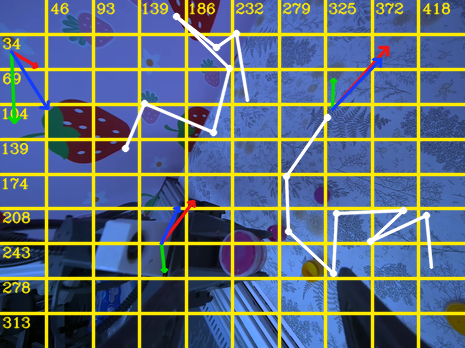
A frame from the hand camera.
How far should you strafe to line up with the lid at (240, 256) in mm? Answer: left by 17
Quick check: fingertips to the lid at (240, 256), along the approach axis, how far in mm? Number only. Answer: 44
